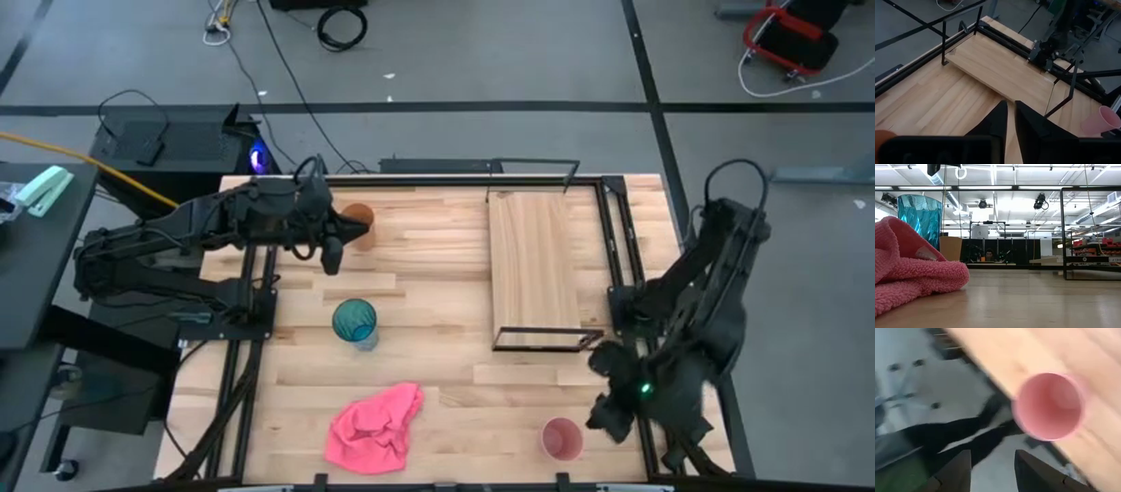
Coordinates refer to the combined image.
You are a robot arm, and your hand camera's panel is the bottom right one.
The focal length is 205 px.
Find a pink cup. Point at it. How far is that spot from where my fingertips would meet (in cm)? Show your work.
Where the fingertips would meet: at (996, 457), depth ≈ 10.9 cm
Pink cup: at (1048, 407), depth ≈ 30.2 cm
Forward = object depth - fingertip depth = 30.2 - 10.9 = 19.3 cm
Right of the fingertips ≈ 9.6 cm
Down from the fingertips ≈ -4.1 cm
Distance = √(forward² + right² + down²) = √(19.3² + 9.6² + (-4.1)²) = 21.9 cm
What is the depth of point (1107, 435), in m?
0.289
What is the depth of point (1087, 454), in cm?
31.4
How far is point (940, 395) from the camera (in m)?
1.421
